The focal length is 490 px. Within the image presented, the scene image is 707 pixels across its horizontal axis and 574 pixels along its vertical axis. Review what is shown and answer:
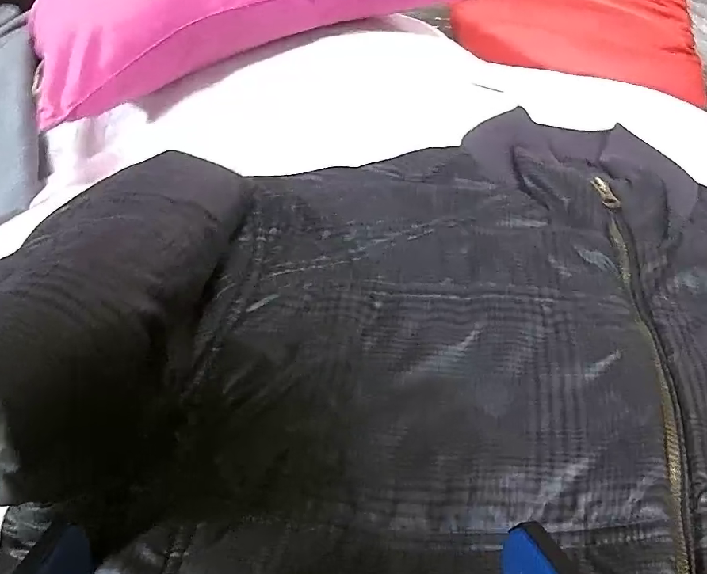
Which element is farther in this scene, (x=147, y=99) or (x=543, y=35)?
(x=543, y=35)

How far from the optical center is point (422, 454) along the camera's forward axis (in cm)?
15.4

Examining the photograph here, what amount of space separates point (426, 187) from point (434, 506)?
0.579 ft

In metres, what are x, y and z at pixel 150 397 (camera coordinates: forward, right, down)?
(0.132, -0.060, 0.031)

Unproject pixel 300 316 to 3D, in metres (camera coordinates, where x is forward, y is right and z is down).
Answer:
(0.203, -0.022, 0.012)

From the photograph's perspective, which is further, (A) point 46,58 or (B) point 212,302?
(A) point 46,58

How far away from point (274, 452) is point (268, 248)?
111mm

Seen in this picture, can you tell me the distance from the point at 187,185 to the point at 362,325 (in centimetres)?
9.4

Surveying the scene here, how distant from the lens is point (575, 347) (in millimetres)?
181

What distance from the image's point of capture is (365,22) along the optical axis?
1.469ft

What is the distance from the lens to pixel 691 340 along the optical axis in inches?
6.90

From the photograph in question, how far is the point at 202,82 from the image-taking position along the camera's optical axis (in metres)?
0.42

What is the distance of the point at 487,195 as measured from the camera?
25.4cm

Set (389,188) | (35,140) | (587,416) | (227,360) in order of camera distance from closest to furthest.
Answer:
(587,416) < (227,360) < (389,188) < (35,140)

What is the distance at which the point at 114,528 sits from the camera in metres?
0.13

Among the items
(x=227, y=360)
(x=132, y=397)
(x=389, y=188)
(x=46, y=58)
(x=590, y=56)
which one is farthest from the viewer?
(x=590, y=56)

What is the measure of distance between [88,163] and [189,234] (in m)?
0.34

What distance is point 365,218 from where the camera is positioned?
251 millimetres

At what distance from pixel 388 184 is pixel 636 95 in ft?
1.30

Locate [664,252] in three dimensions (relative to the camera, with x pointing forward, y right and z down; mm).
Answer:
(220, 164, -27)

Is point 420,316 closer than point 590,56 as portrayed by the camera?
Yes

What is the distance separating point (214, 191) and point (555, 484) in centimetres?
17.5

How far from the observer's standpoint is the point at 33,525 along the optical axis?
12.0 cm
